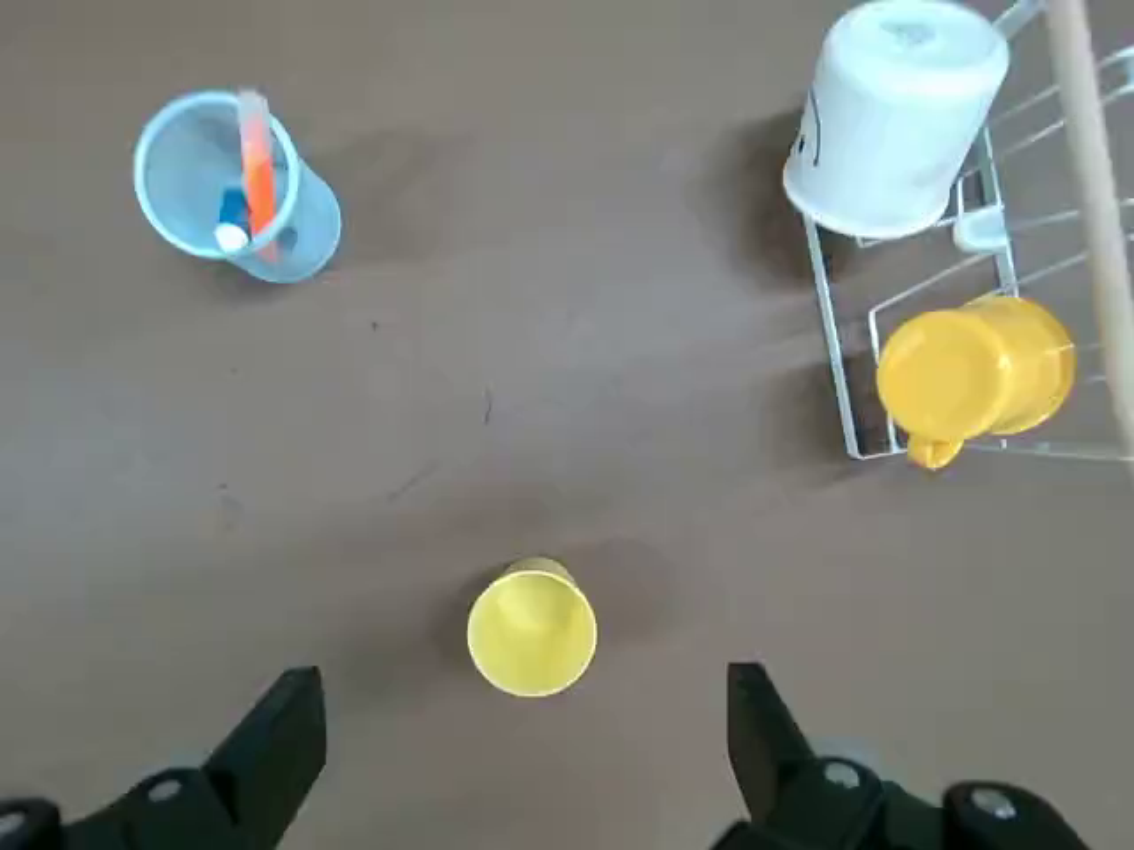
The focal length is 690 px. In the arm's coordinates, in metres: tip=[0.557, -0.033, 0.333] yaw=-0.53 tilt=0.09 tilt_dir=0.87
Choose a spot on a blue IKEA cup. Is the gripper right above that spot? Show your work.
Blue IKEA cup: pixel (186, 154)
Going straight down, the gripper lands at: (552, 493)
Offset right in the picture ≈ -0.210 m
Offset up in the picture ≈ 0.211 m
Picture right, in the arm's axes = (cos(yaw), sin(yaw)) = (cos(-0.53), sin(-0.53)) = (0.863, -0.506)
Picture up, in the arm's axes = (-sin(yaw), cos(yaw)) = (0.506, 0.863)
Move = offset right * picture right + offset up * picture up = -0.210 * (0.863, -0.506) + 0.211 * (0.506, 0.863) = (-0.074, 0.288) m
Target = tip + move = (0.557, -0.033) + (-0.074, 0.288) = (0.483, 0.255) m
Length of the move = sqrt((-0.074)^2 + 0.288^2) = 0.297 m
Lined up (within 0.02 m)? 0.297 >= 0.02, so no
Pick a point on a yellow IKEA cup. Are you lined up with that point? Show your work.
Yellow IKEA cup: pixel (986, 367)
Going straight down, the gripper lands at: (552, 493)
Offset right in the picture ≈ 0.206 m
Offset up in the picture ≈ 0.076 m
Picture right, in the arm's axes = (cos(yaw), sin(yaw)) = (cos(-0.53), sin(-0.53)) = (0.863, -0.506)
Picture up, in the arm's axes = (-sin(yaw), cos(yaw)) = (0.506, 0.863)
Move = offset right * picture right + offset up * picture up = 0.206 * (0.863, -0.506) + 0.076 * (0.506, 0.863) = (0.216, -0.039) m
Target = tip + move = (0.557, -0.033) + (0.216, -0.039) = (0.773, -0.072) m
Length of the move = sqrt(0.216^2 + (-0.039)^2) = 0.219 m
Lined up (within 0.02 m)? 0.219 >= 0.02, so no
